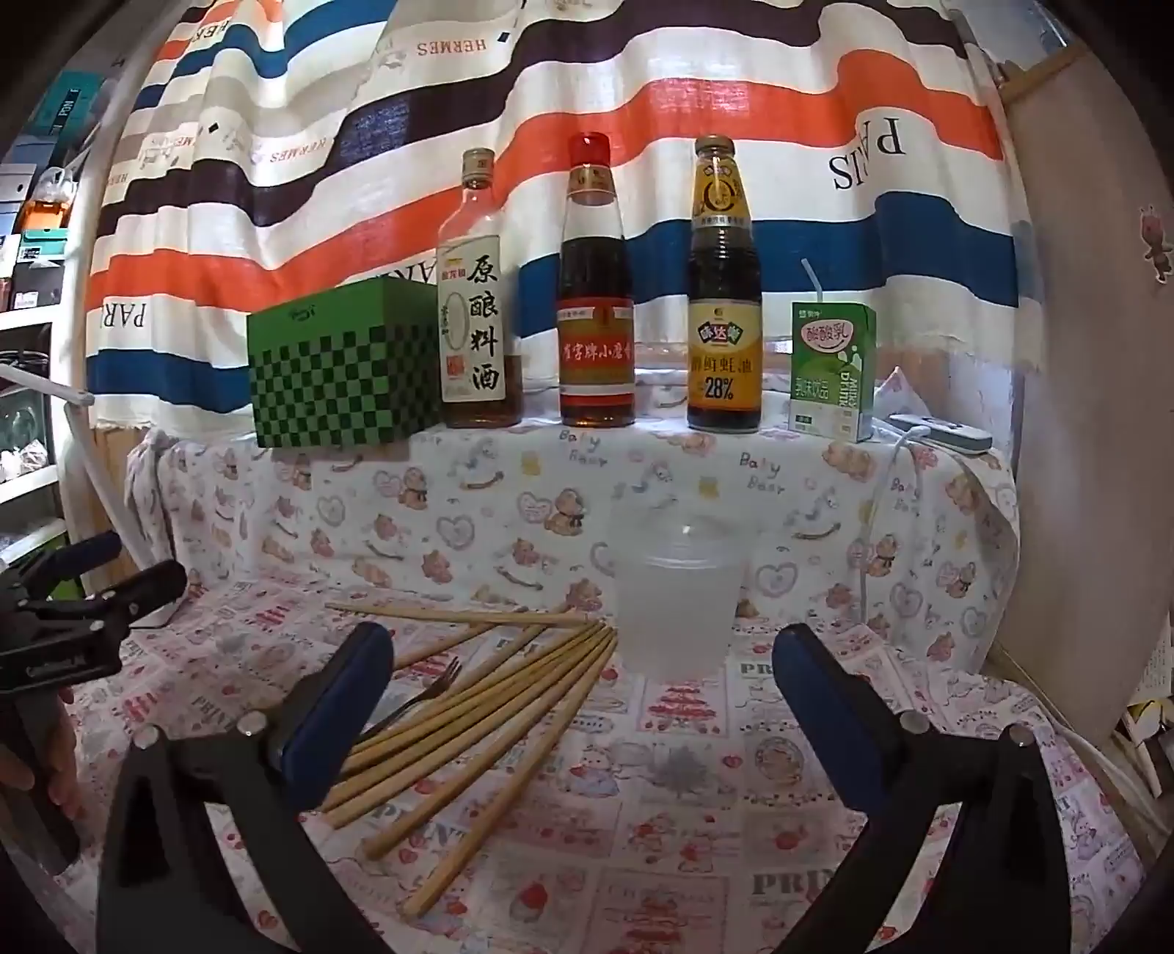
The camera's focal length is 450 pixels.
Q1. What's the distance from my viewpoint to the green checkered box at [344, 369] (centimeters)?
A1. Maybe 31.2 cm.

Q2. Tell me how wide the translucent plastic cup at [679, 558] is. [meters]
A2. Roughly 0.074 m.

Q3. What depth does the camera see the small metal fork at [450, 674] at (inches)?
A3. Depth: 10.9 in.

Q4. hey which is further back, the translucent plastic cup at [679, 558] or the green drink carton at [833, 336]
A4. The green drink carton, by depth.

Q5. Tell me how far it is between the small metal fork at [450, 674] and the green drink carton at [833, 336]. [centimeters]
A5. Best guess: 37.1 cm.

